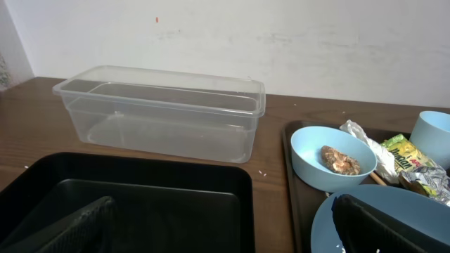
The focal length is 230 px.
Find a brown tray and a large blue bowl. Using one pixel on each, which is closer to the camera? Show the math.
Brown tray: pixel (306, 197), depth: about 30.9 cm
Large blue bowl: pixel (311, 137), depth: about 38.8 cm
Depths: 30.9 < 38.8
Closer: brown tray
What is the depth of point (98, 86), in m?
0.421
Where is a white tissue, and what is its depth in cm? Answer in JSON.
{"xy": [350, 127], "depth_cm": 37.1}
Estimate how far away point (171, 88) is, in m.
0.437
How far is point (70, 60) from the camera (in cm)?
59.7
